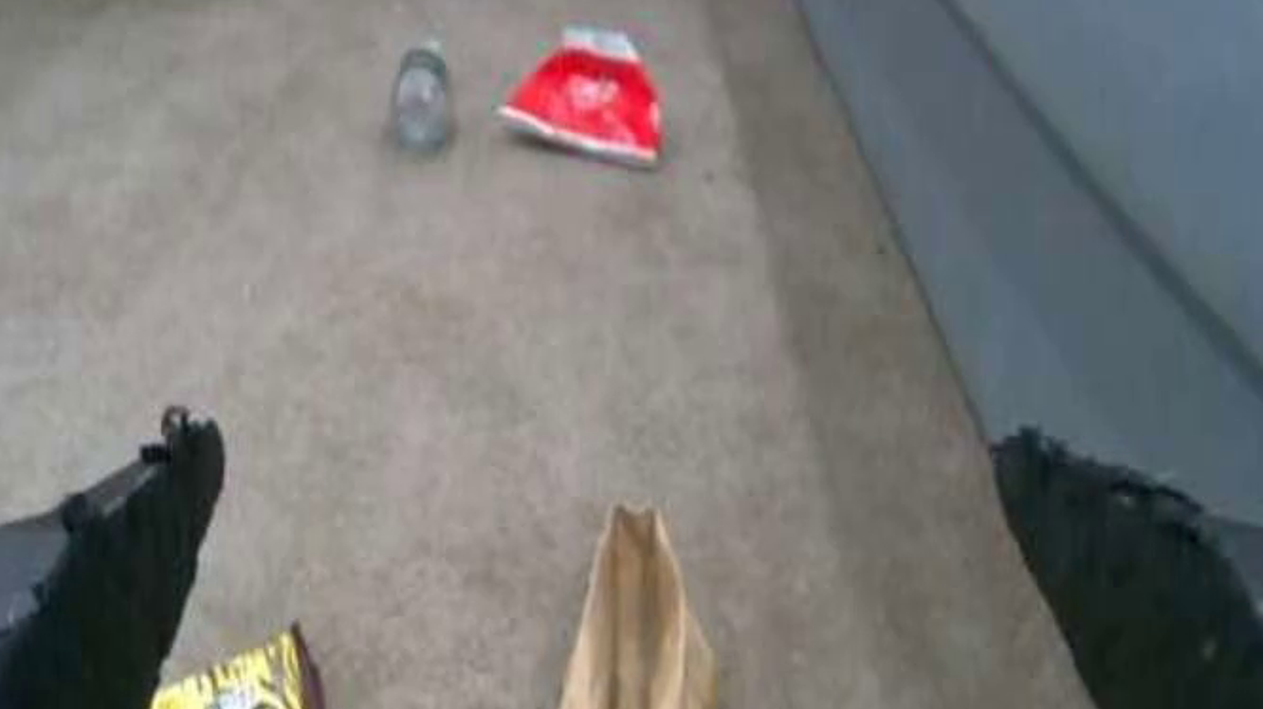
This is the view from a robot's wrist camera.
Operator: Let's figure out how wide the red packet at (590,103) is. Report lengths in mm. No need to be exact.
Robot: Maybe 138mm.
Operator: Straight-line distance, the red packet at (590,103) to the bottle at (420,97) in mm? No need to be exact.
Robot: Straight line: 173mm.
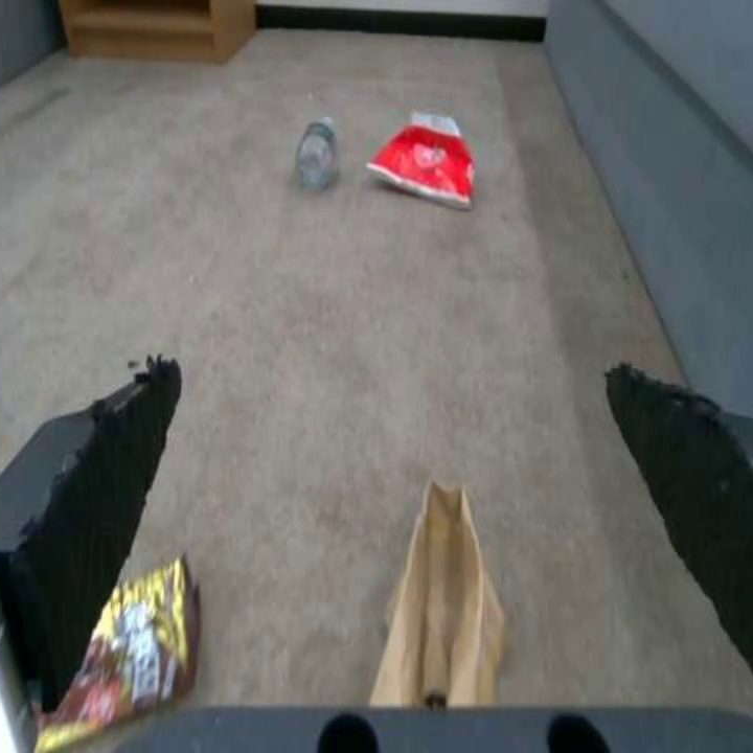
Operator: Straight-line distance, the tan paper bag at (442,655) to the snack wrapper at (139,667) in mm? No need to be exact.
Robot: Straight line: 196mm.
